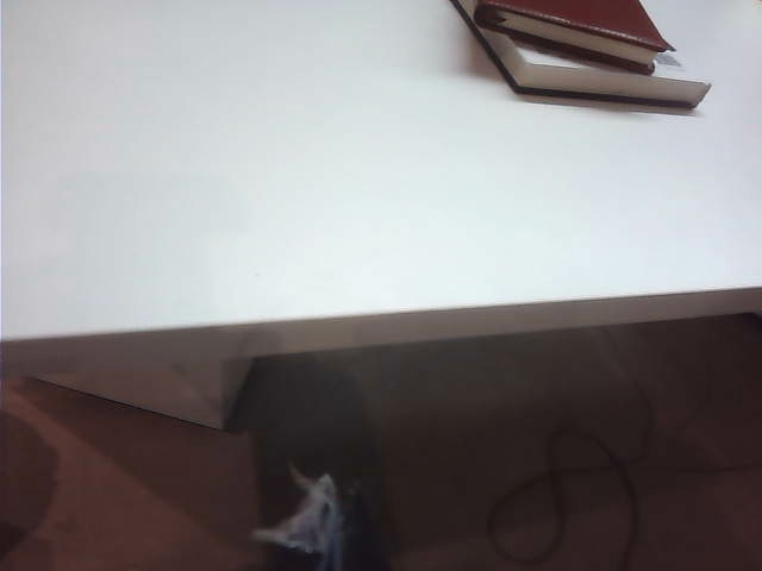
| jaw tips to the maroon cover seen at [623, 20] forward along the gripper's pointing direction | 40.4cm |
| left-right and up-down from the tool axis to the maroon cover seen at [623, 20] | 18.4cm right, then 5.6cm up |
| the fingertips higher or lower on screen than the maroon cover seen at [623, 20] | lower |
